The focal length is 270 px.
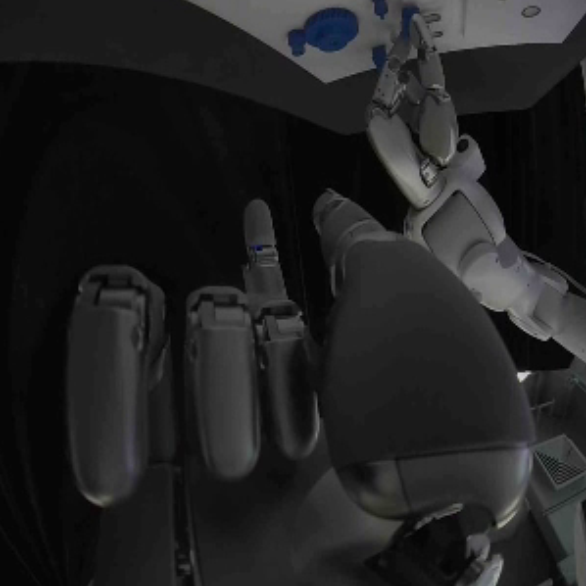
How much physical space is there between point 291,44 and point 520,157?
1.494 meters

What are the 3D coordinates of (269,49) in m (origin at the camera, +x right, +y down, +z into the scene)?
(-0.036, -0.246, 0.277)

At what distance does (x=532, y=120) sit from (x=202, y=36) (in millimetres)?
1655

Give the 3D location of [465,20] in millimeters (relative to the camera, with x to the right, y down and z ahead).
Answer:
(191, -246, 189)

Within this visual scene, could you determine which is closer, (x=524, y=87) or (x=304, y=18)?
(x=304, y=18)

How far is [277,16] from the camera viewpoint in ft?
0.684

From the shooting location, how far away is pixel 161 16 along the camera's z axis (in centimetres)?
17.6

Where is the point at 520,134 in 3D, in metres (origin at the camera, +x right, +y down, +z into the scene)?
(1.235, -0.682, 0.980)

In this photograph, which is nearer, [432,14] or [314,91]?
[432,14]

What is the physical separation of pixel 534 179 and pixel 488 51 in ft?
4.120

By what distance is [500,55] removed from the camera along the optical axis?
254 millimetres

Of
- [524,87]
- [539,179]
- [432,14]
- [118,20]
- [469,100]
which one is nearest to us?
[118,20]

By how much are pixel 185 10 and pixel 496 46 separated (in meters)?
0.402

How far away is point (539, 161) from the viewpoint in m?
0.941

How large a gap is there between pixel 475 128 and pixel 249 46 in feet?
4.669

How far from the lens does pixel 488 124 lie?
1.071 meters

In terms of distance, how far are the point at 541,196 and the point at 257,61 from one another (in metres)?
1.542

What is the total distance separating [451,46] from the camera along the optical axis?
25.2cm

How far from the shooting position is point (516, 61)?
0.260m

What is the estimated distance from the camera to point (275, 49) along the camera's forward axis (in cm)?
28.0

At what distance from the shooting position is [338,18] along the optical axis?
20.5 centimetres

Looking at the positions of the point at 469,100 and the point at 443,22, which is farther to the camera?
the point at 469,100

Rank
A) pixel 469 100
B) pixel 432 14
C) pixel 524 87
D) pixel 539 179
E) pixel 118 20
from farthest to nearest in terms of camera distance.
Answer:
1. pixel 539 179
2. pixel 469 100
3. pixel 524 87
4. pixel 432 14
5. pixel 118 20
